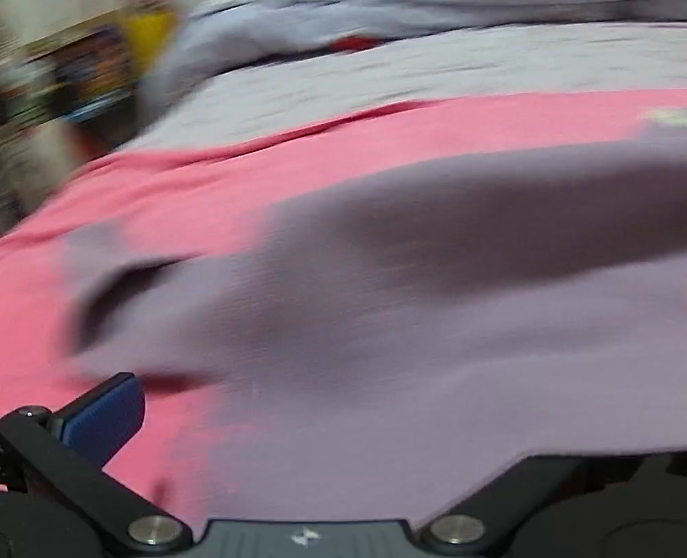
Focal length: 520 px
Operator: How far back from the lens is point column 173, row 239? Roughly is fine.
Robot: That's 0.34 meters.
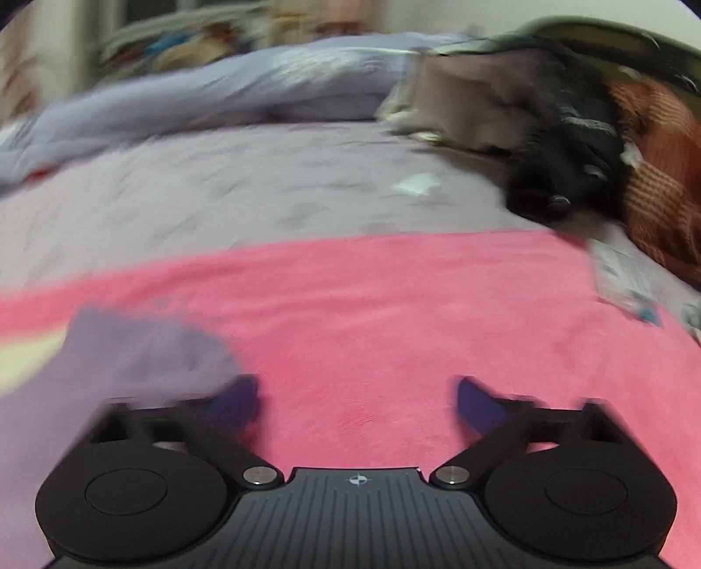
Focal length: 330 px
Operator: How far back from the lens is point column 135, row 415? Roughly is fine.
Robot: That's 0.07 meters.
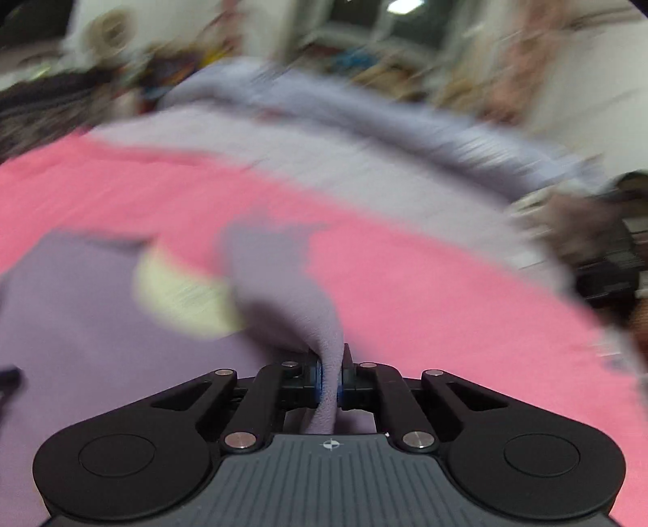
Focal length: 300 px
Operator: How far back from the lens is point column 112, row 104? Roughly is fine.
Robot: That's 1.10 meters.
